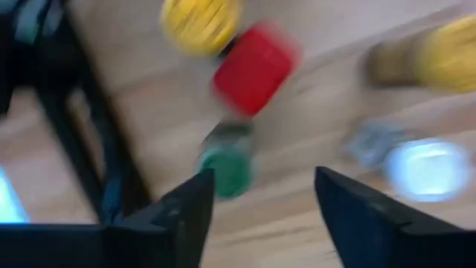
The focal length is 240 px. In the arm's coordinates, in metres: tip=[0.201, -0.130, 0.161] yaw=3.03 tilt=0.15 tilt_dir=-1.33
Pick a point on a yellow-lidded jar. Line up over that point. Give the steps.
Yellow-lidded jar: at (198, 21)
Where the gripper would land: (256, 120)
Error right in the image ≈ -0.043 m
Error up in the image ≈ 0.085 m
Image right, in the arm's axes = (cos(yaw), sin(yaw)) = (cos(3.03), sin(3.03)) = (-0.994, 0.111)
Image up, in the arm's axes = (-sin(yaw), cos(yaw)) = (-0.111, -0.994)
Move = error right * image right + error up * image up = -0.043 * (-0.994, 0.111) + 0.085 * (-0.111, -0.994) = (0.033, -0.089) m
New position = tip + move = (0.201, -0.130) + (0.033, -0.089) = (0.234, -0.219) m
Distance to move = sqrt(0.033^2 + (-0.089)^2) = 0.095 m
Lined up to begin with (within 0.02 m)? 0.095 >= 0.02, so no
